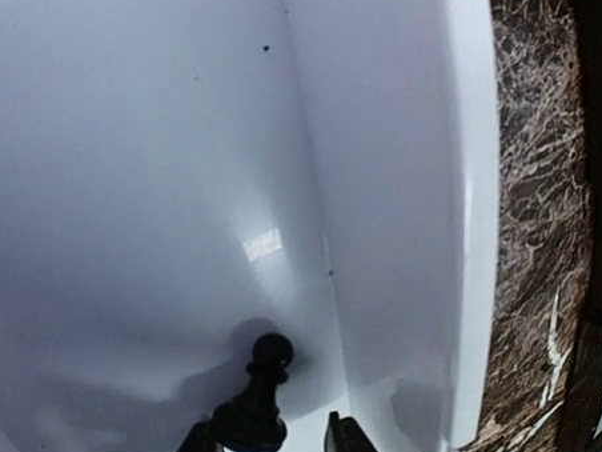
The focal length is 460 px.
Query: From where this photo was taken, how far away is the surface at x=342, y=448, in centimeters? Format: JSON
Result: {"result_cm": 7.9}
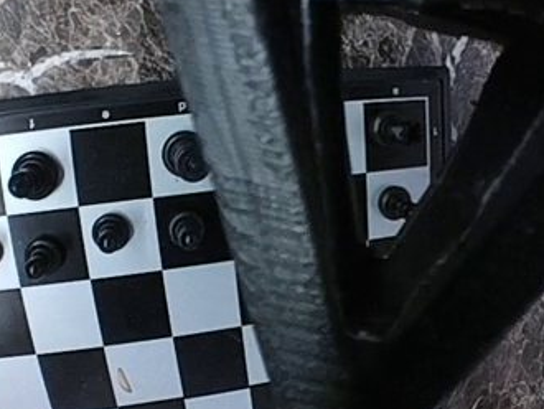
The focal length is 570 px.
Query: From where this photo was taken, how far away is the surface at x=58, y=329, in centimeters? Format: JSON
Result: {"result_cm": 23.3}
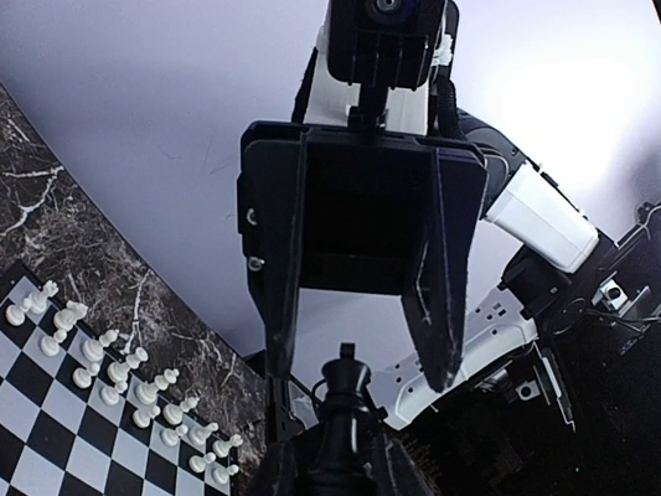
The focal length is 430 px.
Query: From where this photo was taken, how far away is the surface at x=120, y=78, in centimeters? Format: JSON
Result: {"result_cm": 49.6}
